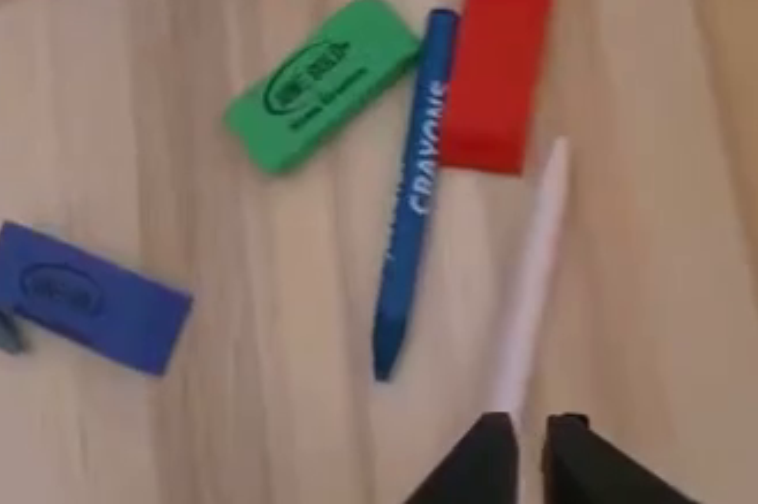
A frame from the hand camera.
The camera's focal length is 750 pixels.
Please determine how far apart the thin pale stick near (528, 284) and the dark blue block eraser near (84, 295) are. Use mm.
108 mm.
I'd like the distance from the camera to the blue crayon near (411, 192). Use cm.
17.6 cm.
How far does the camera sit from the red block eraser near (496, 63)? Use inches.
7.1 in.
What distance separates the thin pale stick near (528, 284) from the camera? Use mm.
177 mm.
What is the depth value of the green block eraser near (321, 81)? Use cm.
18.4 cm.
